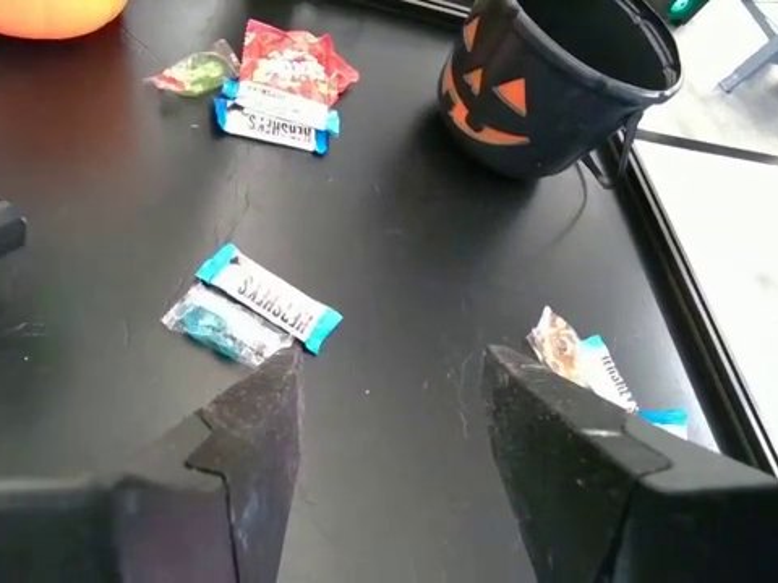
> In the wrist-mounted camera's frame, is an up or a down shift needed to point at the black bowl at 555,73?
up
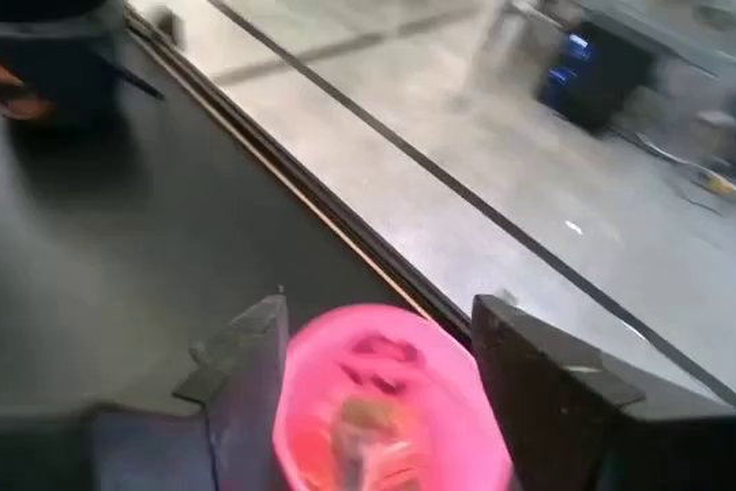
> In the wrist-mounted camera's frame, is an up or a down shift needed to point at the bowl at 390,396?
down
